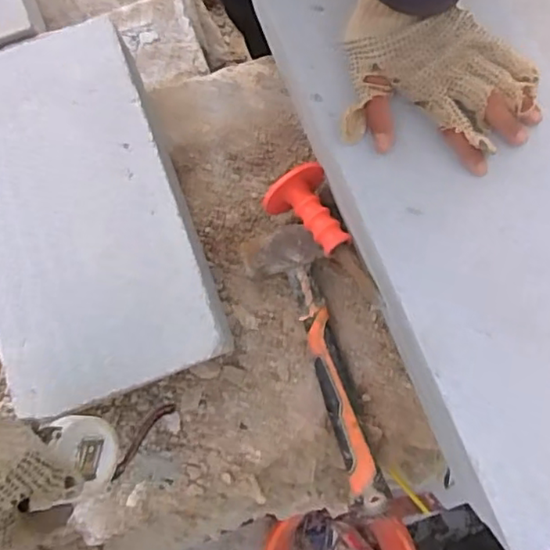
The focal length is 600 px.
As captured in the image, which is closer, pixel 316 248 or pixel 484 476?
pixel 484 476

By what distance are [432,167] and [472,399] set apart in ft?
0.62

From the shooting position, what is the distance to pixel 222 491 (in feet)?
2.26

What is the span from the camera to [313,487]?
0.78 metres

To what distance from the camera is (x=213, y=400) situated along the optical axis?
683 mm

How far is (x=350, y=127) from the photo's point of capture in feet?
1.57

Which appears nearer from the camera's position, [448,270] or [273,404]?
[448,270]

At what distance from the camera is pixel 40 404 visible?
1.927 feet

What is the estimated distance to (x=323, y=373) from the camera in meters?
0.67

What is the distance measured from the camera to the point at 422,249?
48.6 cm

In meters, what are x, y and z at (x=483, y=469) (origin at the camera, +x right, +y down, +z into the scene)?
(0.162, 0.150, 0.480)

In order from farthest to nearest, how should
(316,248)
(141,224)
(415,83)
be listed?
1. (316,248)
2. (141,224)
3. (415,83)

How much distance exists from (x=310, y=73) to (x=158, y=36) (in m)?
0.45

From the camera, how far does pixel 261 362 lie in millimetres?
688

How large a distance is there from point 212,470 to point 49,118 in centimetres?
40.5

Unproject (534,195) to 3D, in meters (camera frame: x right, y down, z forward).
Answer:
(0.221, -0.068, 0.497)

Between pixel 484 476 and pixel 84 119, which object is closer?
pixel 484 476

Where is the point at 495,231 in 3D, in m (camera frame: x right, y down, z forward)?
(0.184, -0.036, 0.492)

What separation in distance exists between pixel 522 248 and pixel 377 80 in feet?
0.61

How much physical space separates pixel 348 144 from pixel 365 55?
7.1cm

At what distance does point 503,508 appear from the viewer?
1.558ft

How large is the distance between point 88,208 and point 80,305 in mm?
94

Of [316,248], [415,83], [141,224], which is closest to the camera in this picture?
[415,83]
